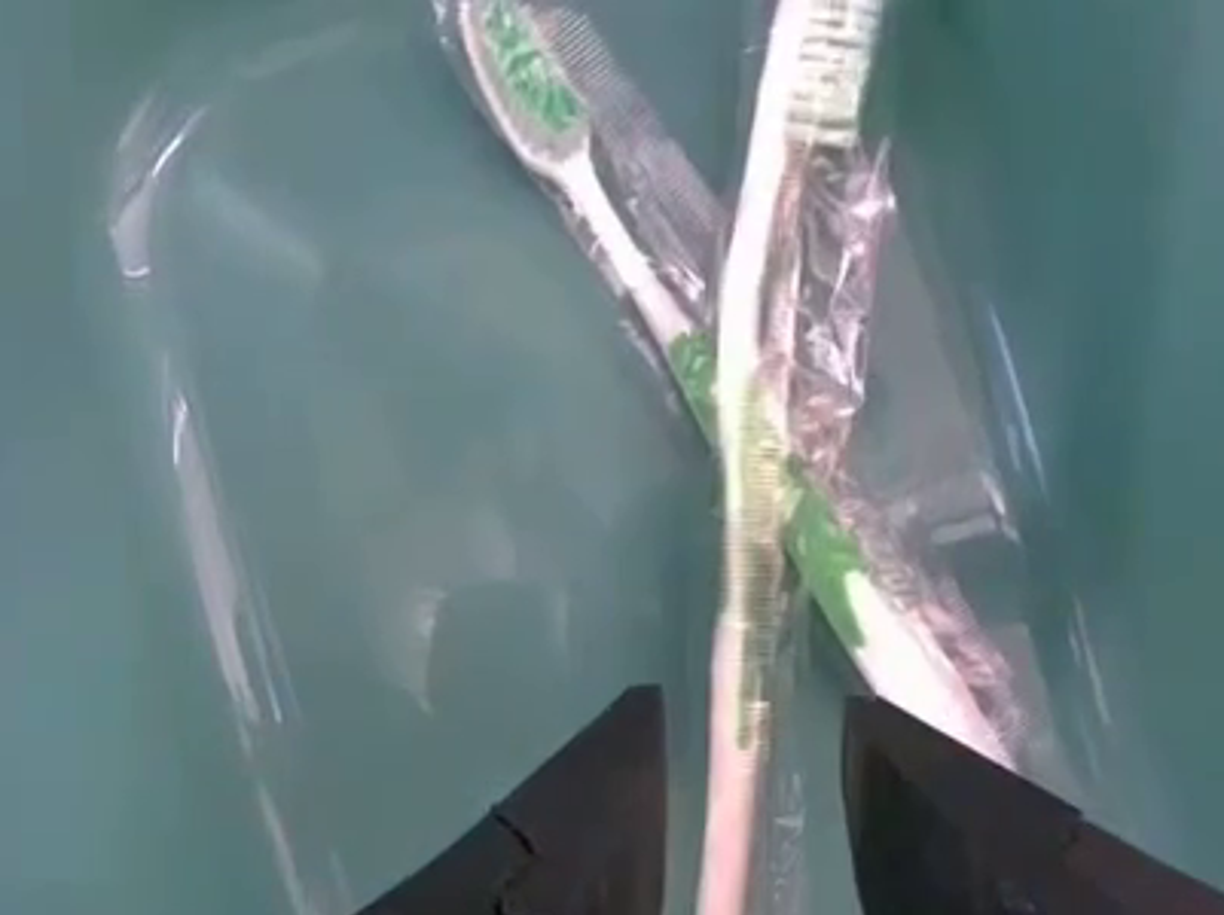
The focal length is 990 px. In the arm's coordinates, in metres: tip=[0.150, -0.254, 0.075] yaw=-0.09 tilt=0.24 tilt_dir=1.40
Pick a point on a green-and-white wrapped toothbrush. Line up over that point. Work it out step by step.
Green-and-white wrapped toothbrush: at (740, 614)
Where the gripper would land: (718, 629)
Offset right in the picture ≈ 0.004 m
Offset up in the picture ≈ 0.002 m
Picture right, in the arm's axes = (cos(yaw), sin(yaw)) = (cos(-0.09), sin(-0.09)) = (0.996, -0.090)
Picture up, in the arm's axes = (-sin(yaw), cos(yaw)) = (0.090, 0.996)
Move = offset right × picture right + offset up × picture up = 0.004 × (0.996, -0.090) + 0.002 × (0.090, 0.996) = (0.004, 0.002) m
Target = tip + move = (0.150, -0.254) + (0.004, 0.002) = (0.154, -0.252) m
Distance to move = √(0.004² + 0.002²) = 0.004 m
Already lined up (within 0.02 m)? 0.004 < 0.02, so yes
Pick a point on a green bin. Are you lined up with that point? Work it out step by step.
Green bin: at (1149, 459)
Where the gripper would land: (718, 629)
Offset right in the picture ≈ 0.062 m
Offset up in the picture ≈ 0.029 m
Picture right, in the arm's axes = (cos(yaw), sin(yaw)) = (cos(-0.09), sin(-0.09)) = (0.996, -0.090)
Picture up, in the arm's axes = (-sin(yaw), cos(yaw)) = (0.090, 0.996)
Move = offset right × picture right + offset up × picture up = 0.062 × (0.996, -0.090) + 0.029 × (0.090, 0.996) = (0.064, 0.023) m
Target = tip + move = (0.150, -0.254) + (0.064, 0.023) = (0.214, -0.231) m
Distance to move = √(0.064² + 0.023²) = 0.068 m
Lined up (within 0.02 m)? 0.068 ≥ 0.02, so no
